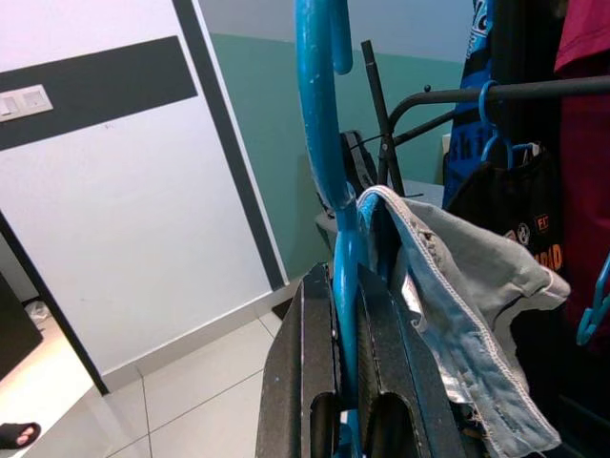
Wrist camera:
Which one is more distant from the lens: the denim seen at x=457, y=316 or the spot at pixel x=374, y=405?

the denim seen at x=457, y=316

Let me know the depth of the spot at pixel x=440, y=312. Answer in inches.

approx. 5.1 in

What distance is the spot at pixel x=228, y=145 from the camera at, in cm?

approx. 143.5 cm

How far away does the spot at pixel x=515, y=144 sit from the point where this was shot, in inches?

approx. 18.5 in

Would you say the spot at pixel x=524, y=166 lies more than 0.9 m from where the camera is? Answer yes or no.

no

